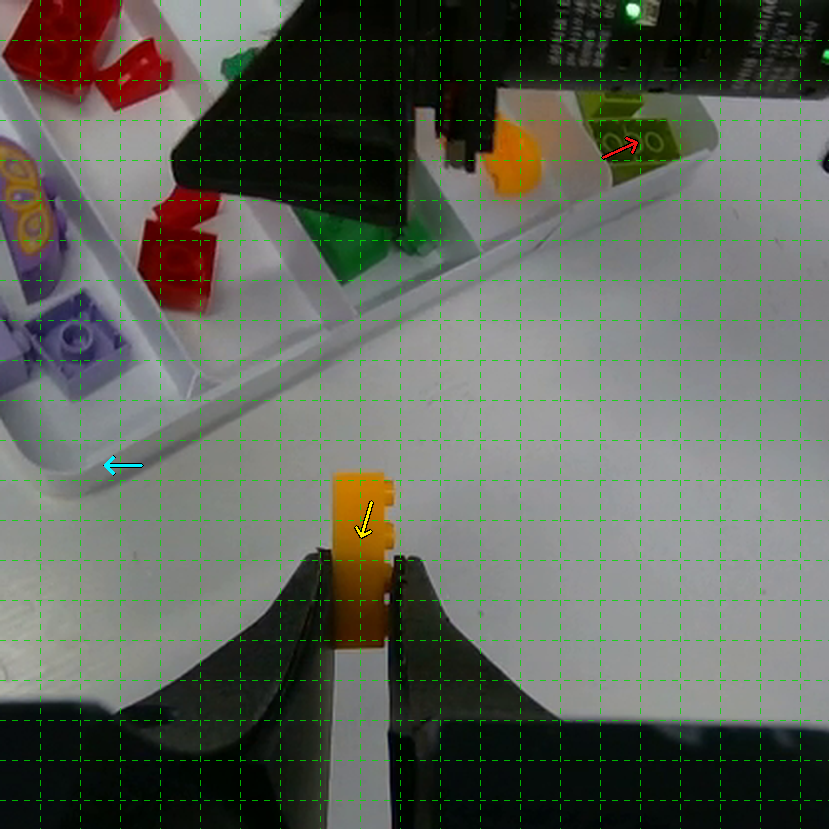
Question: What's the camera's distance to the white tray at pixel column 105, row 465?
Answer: Approx. 30.1 cm.

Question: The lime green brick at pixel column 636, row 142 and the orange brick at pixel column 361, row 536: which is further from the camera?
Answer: The lime green brick.

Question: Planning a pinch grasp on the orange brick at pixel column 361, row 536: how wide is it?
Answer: Approx. 1.0 cm.

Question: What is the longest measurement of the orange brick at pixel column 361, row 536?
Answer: Approx. 3.2 cm.

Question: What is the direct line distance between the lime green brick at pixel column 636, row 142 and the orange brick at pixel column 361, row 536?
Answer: Approx. 41.5 cm.

